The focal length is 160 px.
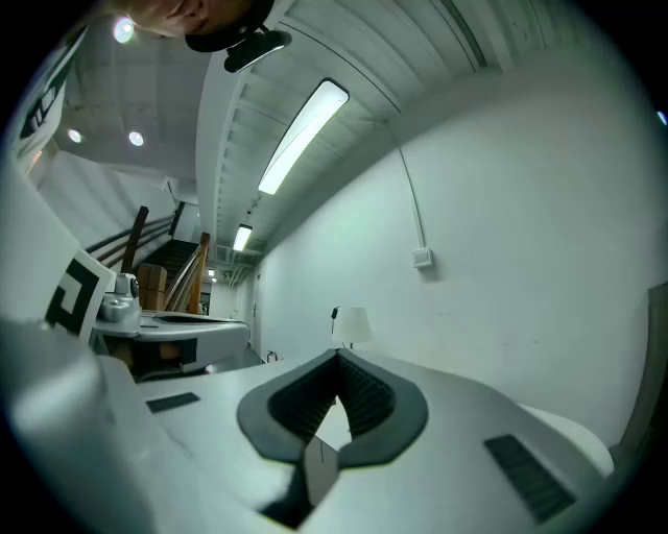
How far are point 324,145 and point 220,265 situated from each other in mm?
4253

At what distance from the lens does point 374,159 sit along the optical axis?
3.588ft

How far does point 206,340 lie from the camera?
9.4 centimetres

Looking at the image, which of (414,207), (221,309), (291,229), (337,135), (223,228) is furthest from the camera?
(221,309)

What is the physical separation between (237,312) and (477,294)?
17.099 ft

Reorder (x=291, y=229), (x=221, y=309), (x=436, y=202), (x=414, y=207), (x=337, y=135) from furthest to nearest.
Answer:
1. (x=221, y=309)
2. (x=291, y=229)
3. (x=337, y=135)
4. (x=414, y=207)
5. (x=436, y=202)

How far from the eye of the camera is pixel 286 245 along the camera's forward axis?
2332mm

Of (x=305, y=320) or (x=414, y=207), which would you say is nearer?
(x=414, y=207)

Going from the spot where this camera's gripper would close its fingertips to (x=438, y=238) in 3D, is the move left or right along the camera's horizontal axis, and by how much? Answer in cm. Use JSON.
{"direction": "right", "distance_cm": 49.4}

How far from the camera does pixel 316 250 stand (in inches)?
61.53

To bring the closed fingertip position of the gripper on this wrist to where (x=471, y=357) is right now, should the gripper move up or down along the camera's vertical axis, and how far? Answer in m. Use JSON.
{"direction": "down", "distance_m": 0.302}

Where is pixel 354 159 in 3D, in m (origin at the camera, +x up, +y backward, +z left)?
(1.051, -1.308, -0.165)

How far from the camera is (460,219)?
0.59 meters

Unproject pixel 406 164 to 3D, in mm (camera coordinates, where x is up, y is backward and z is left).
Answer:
(678, -851, -447)

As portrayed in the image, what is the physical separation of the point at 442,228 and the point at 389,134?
946 millimetres

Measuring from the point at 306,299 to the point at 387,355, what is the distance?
3.304 ft

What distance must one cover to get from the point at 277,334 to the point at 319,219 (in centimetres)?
171.3

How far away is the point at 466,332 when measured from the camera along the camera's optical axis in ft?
1.68

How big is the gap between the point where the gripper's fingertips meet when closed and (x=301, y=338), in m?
1.64

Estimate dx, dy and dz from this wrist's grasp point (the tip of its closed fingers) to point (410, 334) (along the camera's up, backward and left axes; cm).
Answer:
(-26.9, -60.0, -37.3)

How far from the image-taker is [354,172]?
127.6 cm

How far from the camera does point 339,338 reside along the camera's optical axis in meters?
0.73

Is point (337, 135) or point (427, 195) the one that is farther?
point (337, 135)

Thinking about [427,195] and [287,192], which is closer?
[427,195]

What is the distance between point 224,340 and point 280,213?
2.68 m

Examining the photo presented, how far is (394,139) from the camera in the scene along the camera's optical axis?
0.95m

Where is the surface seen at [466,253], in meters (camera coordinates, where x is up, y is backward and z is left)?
(0.067, -0.562, -0.554)
